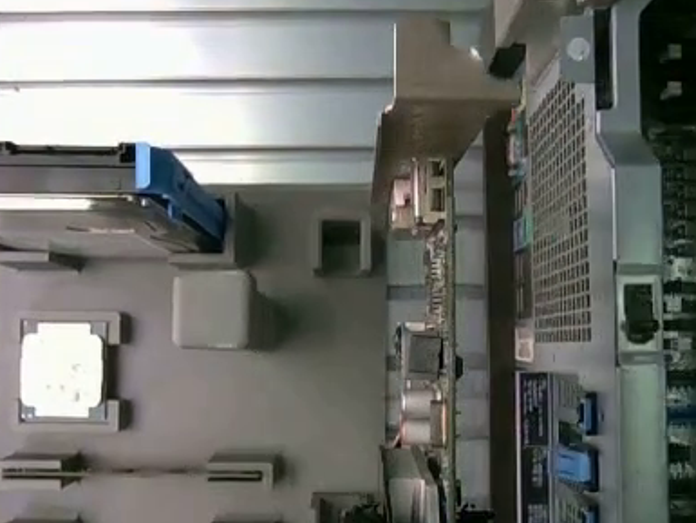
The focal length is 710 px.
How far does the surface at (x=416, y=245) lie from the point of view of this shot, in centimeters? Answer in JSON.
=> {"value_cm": 40.5}
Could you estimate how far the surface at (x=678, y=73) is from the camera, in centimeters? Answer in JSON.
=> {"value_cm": 39.0}
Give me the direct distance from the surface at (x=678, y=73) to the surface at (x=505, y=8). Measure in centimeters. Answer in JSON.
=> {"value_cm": 11.9}
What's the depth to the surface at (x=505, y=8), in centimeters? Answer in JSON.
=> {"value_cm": 34.2}
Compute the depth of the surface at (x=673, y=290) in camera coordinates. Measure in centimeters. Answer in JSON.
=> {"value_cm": 37.6}
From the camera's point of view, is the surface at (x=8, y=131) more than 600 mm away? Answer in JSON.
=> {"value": false}
